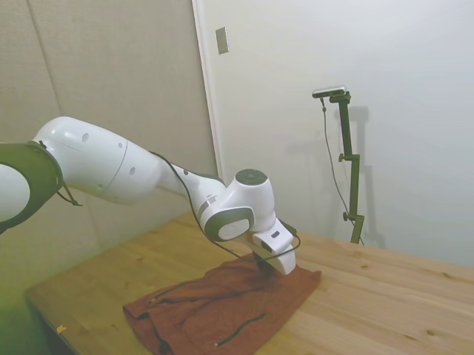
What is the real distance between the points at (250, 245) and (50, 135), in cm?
52.7
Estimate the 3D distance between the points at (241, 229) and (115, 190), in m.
0.269
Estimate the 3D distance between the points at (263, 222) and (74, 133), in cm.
41.2
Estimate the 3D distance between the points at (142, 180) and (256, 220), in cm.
27.6
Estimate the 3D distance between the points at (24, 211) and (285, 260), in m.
0.508
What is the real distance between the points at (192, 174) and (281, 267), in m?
0.301
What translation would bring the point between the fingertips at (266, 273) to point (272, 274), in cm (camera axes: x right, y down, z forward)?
1.4, -0.5, -2.2
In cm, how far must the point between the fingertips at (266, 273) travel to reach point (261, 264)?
3.9
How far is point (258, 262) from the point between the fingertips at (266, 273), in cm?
4.7
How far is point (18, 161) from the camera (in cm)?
34.0
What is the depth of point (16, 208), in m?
0.338
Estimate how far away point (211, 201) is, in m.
0.624
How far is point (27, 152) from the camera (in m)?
0.358
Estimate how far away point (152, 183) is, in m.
0.499
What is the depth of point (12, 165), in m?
0.334
